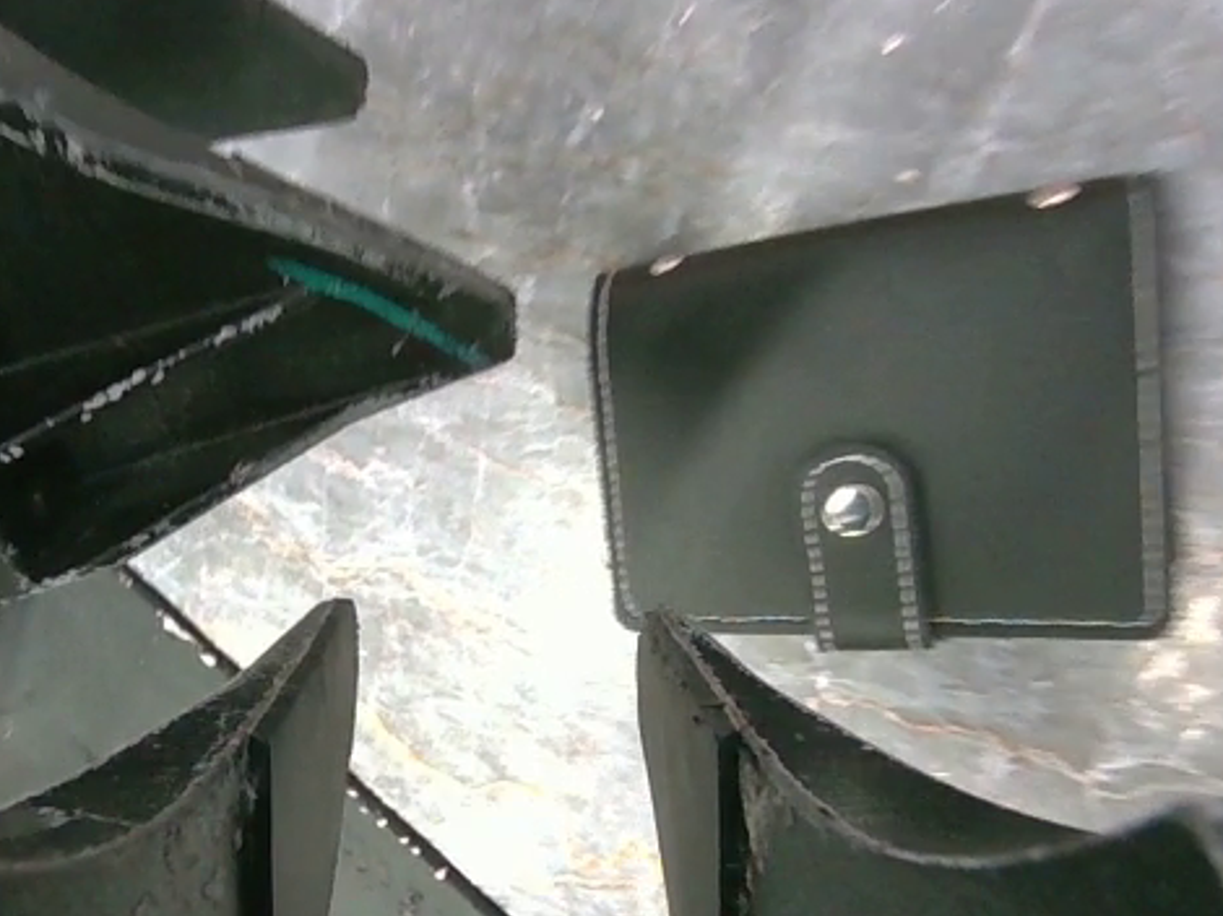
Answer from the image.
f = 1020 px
Planning a pinch grasp on the black card holder at 880,433: how wide is it?
(A) 10.3 centimetres
(B) 5.7 centimetres
-> A
What depth does the camera see the black card holder at 880,433 at?
(A) 19.5 centimetres
(B) 64.5 centimetres
(C) 43.2 centimetres
(D) 29.0 centimetres
-> A
